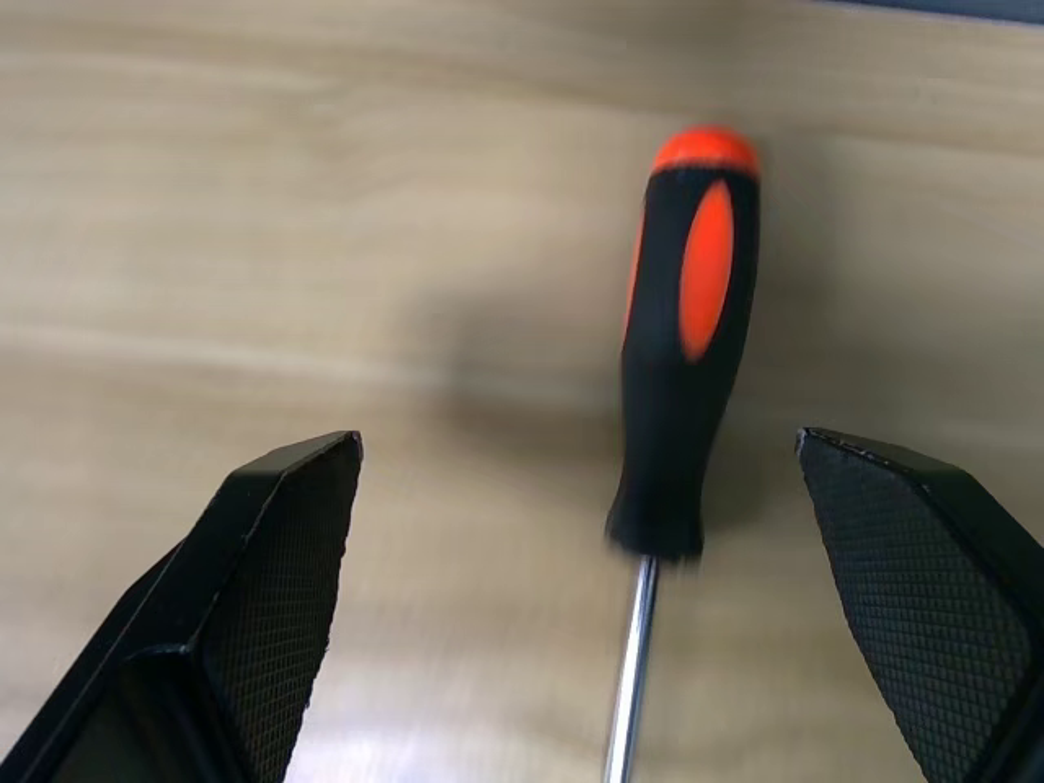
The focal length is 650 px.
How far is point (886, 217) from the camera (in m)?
0.14
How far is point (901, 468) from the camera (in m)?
0.08
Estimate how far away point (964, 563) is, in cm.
6.5
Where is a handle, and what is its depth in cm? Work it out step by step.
Location: (684, 376)
Edges: (649, 556), (716, 129)
Span in pixels = sqrt((716 - 649)^2 + (556 - 129)^2) = 432 px
True span ≈ 8.8 cm
Distance from the camera = focal length * true span / span in pixels = 650 * 8.8 / 432 = 13.2 cm
